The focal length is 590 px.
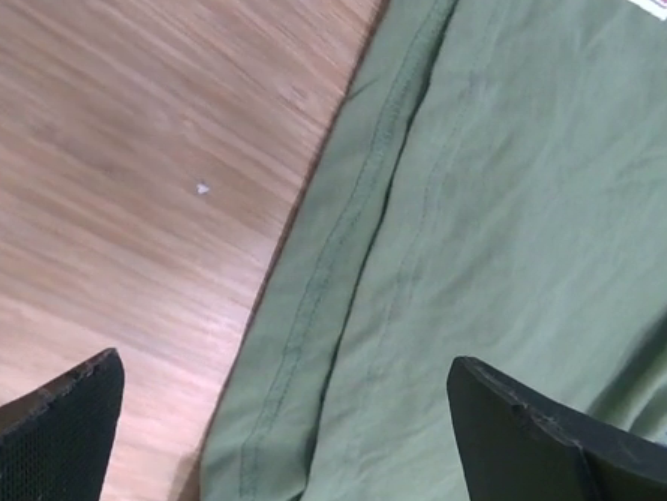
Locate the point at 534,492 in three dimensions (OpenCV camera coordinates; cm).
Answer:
(3.4, 4.1, 9.8)

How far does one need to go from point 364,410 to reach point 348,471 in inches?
1.16

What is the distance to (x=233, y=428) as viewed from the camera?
0.695ft

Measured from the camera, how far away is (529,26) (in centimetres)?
21.9

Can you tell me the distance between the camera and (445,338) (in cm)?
24.3

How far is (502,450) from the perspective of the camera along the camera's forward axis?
0.112 metres

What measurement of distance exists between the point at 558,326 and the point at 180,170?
0.183 metres

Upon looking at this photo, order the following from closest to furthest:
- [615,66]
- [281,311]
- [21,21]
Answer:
[21,21] → [281,311] → [615,66]

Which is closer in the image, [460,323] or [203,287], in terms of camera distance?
[203,287]

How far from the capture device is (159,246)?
0.183 m

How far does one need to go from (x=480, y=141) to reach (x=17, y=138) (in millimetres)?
155

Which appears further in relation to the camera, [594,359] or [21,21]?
[594,359]

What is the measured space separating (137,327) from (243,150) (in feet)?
0.218

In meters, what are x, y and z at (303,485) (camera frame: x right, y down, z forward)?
(-0.012, 0.096, 0.233)

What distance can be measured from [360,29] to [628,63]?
0.393 feet

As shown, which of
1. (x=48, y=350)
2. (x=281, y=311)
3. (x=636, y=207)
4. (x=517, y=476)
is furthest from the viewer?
(x=636, y=207)

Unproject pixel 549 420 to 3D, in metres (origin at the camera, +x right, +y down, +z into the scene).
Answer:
(0.036, 0.029, 0.099)

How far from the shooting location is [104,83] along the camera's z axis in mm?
165

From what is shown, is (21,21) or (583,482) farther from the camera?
(21,21)

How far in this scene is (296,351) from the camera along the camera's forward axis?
215 millimetres

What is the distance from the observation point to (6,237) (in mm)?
163

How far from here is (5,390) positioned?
0.174 metres

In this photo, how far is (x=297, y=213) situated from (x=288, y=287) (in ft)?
0.086
